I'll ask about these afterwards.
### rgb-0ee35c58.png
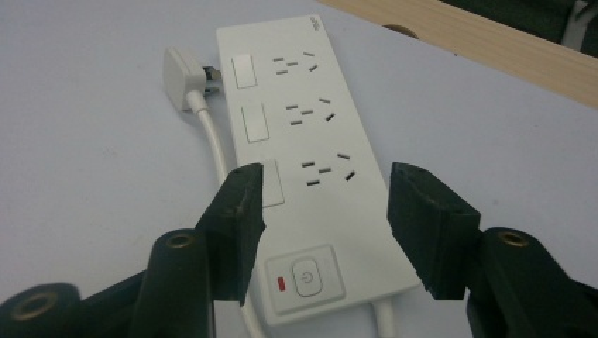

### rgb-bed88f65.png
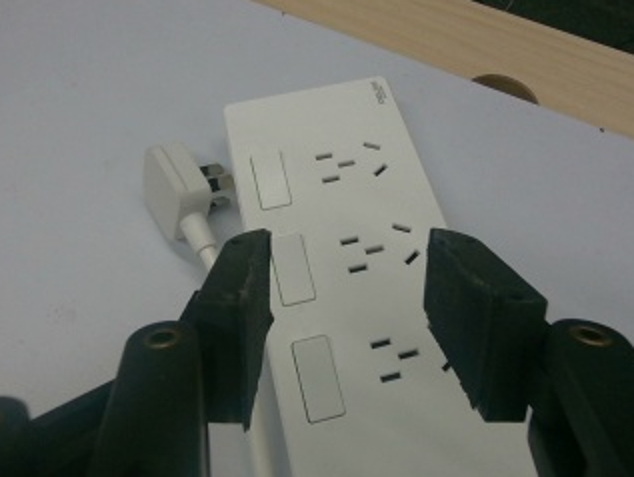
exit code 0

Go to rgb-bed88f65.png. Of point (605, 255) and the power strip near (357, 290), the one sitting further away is point (605, 255).
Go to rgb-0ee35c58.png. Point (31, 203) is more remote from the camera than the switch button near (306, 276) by 3.8 cm.
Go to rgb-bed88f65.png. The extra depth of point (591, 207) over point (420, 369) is 5.8 cm.
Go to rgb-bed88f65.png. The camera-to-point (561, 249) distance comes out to 21.0 cm.
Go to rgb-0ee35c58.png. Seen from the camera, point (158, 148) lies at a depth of 21.8 cm.
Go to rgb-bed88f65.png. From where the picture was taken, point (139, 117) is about 24.1 cm away.
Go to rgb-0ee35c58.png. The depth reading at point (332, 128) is 20.1 cm.
